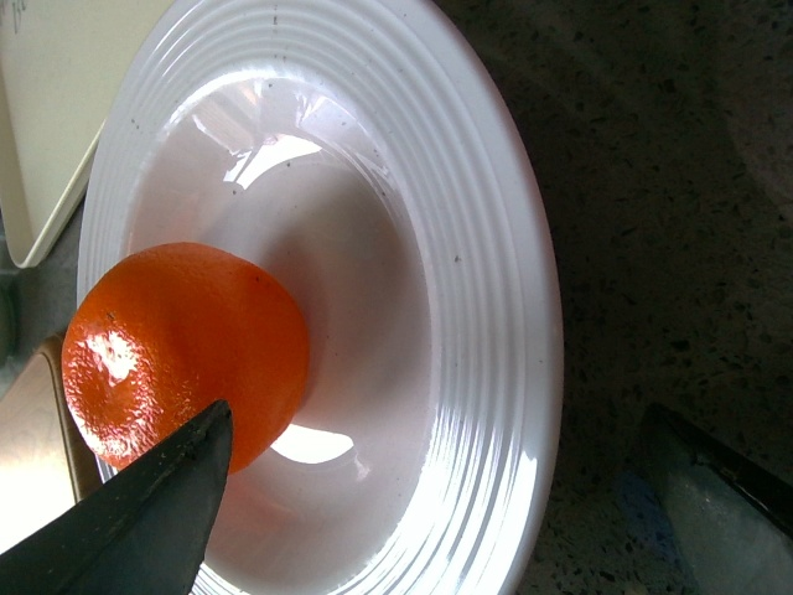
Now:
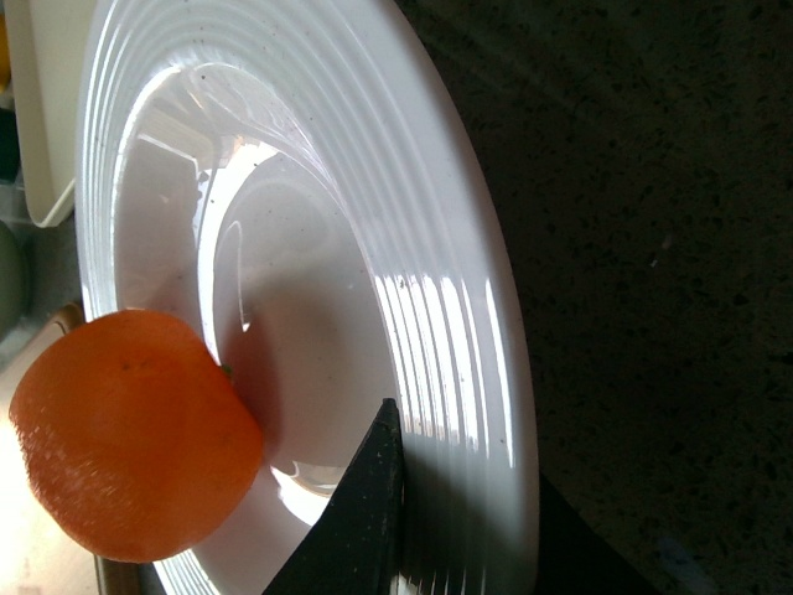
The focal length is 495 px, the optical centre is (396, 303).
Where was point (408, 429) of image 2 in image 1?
moved
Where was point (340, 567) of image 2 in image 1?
on the gripper
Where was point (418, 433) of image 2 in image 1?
moved
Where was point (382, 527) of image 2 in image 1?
on the gripper
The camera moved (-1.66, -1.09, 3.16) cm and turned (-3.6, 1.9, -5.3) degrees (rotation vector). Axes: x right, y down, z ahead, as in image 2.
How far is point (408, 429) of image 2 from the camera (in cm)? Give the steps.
Match in image 1: it moved, so can't triangulate
Depth ≈ 7.9 cm
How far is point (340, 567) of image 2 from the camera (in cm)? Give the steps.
Match in image 1: it moves with the camera, so can't triangulate
Depth ≈ 6.0 cm
